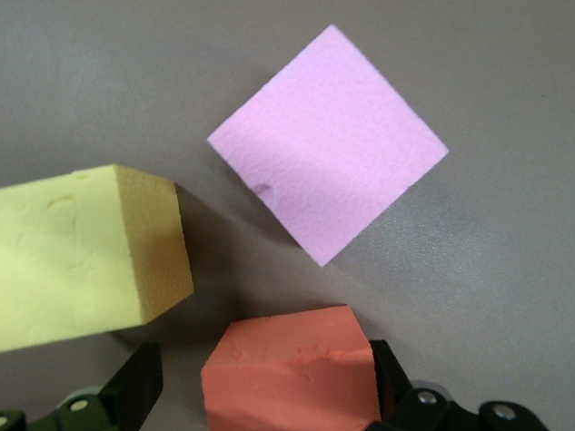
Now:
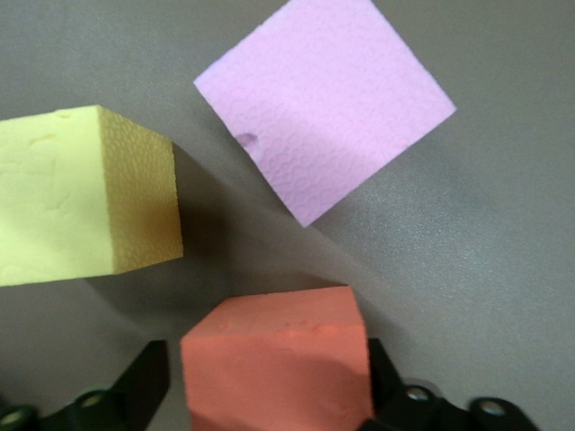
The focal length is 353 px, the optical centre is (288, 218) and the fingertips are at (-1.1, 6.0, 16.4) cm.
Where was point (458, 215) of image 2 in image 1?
[449, 232]
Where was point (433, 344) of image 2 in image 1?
[436, 353]
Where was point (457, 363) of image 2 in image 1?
[459, 368]
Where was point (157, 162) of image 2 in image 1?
[165, 206]
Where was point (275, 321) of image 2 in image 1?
[287, 347]
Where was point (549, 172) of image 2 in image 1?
[525, 188]
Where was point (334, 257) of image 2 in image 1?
[338, 280]
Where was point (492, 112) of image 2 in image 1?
[472, 136]
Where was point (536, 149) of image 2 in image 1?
[513, 167]
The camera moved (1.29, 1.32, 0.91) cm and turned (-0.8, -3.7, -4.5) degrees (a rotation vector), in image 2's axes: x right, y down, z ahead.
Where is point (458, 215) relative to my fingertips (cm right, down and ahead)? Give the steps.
Same point in image 1: (449, 232)
Lens distortion: small
Without the rotation = (449, 232) rotated by (0.8, 3.7, 4.5) degrees = (476, 241)
Disparity in y = 241 − 215 = 26 px
Pixels from centre = 241 − 218 = 23 px
Depth = (focal length × move down − pixels from centre × move ahead) / disparity = (353 × 1.32 − 23 × 0.91) / 26 = (465.96 − 20.93) / 26 = 445.03 / 26 = 17.1 cm
Right of the camera = (x − centre x) × depth / focal length = (458 − 288) × 17.1 / 353 = 8.2 cm
Down from the camera = (y − centre y) × depth / focal length = (215 − 218) × 17.1 / 353 = -0.1 cm
Offset = (right, down, depth) − fingertips = (8.2, -0.1, 17.1) − (-1.1, 6.0, 16.4) = (9.3, -6.1, 0.7) cm
If I closed now, would that point be between the fingertips? no
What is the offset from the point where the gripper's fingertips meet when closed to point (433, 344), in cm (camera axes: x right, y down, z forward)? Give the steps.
Same point in image 1: (436, 353)
Lens distortion: small
Without the rotation = (436, 353) rotated by (0.8, 3.7, 4.5) degrees = (451, 364)
Disparity in y = 364 − 344 = 20 px
Pixels from centre = 364 − 218 = 146 px
Depth = (focal length × move down − pixels from centre × move ahead) / disparity = (353 × 1.32 − 146 × 0.91) / 20 = (465.96 − 132.86) / 20 = 333.1 / 20 = 16.7 cm
Right of the camera = (x − centre x) × depth / focal length = (433 − 288) × 16.7 / 353 = 6.9 cm
Down from the camera = (y − centre y) × depth / focal length = (344 − 218) × 16.7 / 353 = 6.0 cm
Offset = (right, down, depth) − fingertips = (6.9, 6.0, 16.7) − (-1.1, 6.0, 16.4) = (8.0, 0.0, 0.3) cm
If I closed now, would that point be between the fingertips? no
